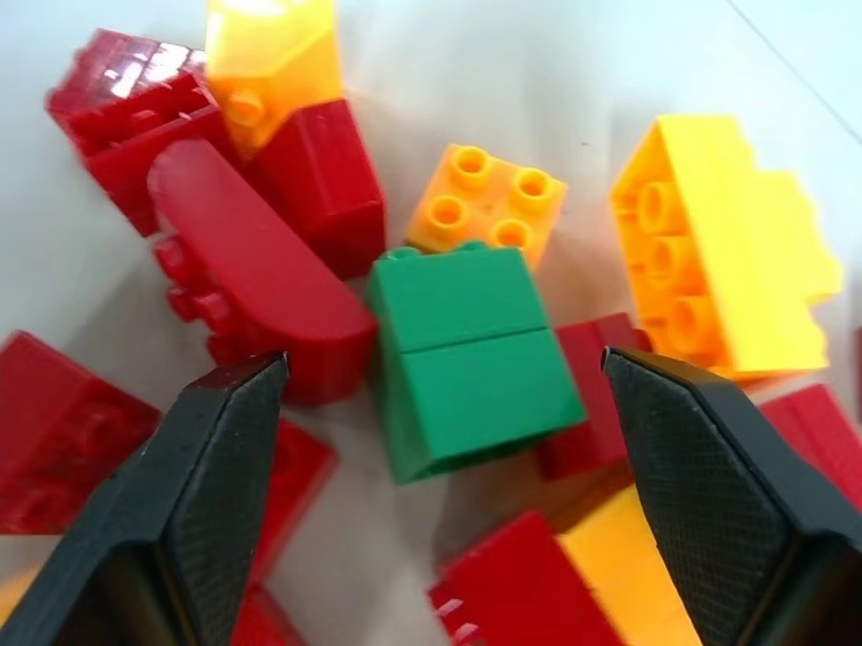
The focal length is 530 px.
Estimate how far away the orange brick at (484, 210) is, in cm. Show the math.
Real size ~ 3.2 cm
Endpoints: (426, 190), (550, 234)
Apparent size = sqrt((550 - 426)**2 + (234 - 190)**2) = 132 px
Depth = focal length * real size / apparent size = 530 * 3.2 / 132 = 12.8 cm
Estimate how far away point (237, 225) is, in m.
0.10
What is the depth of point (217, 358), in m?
0.12
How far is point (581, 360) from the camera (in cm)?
11.6
